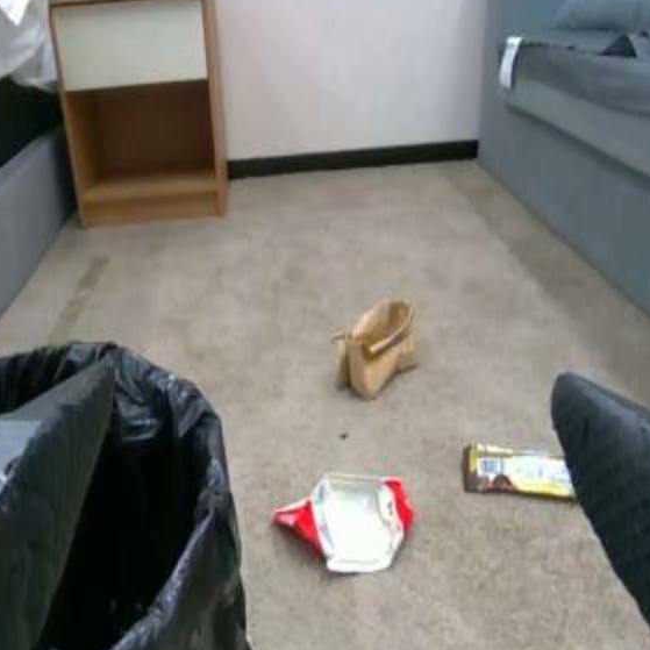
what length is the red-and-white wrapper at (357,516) Estimated 0.157 meters.
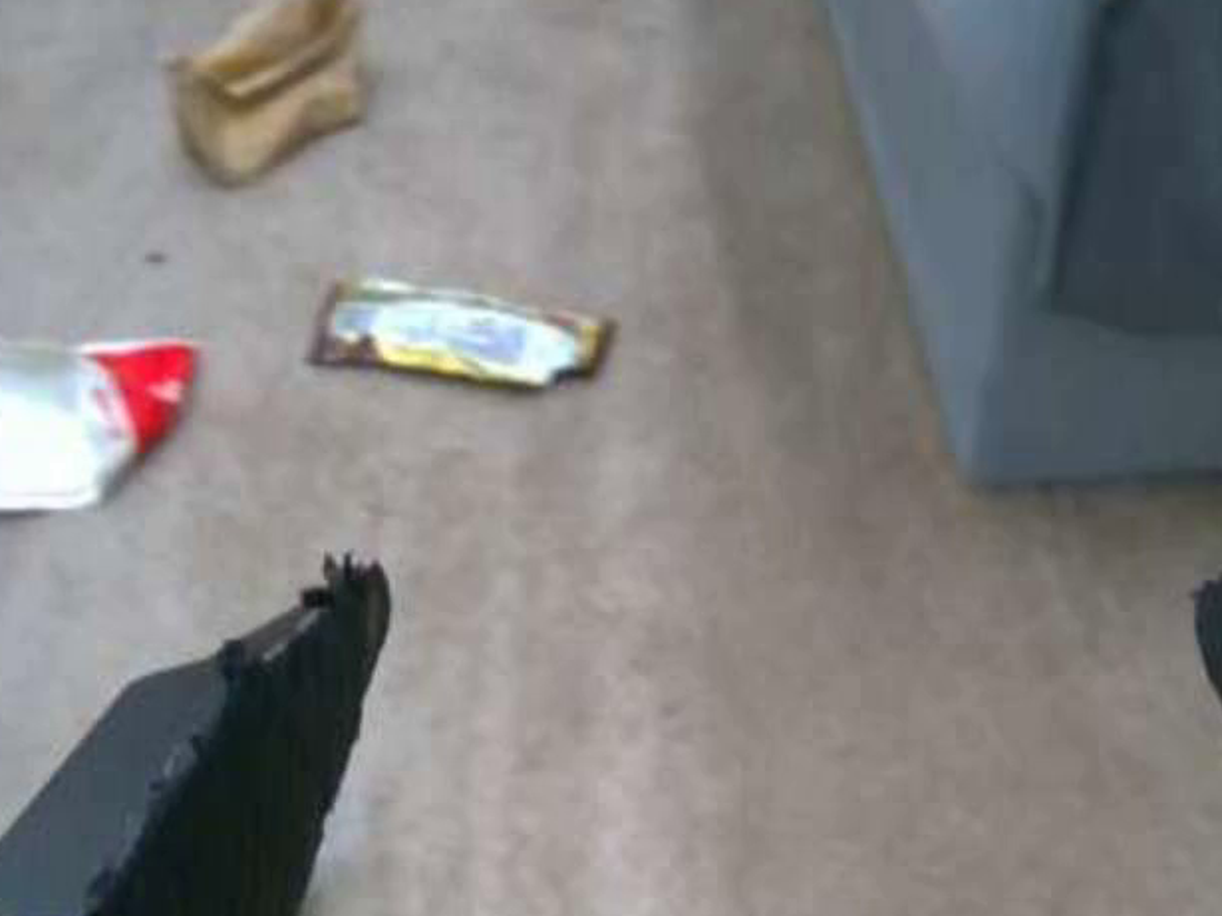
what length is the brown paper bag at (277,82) Estimated 0.161 meters.
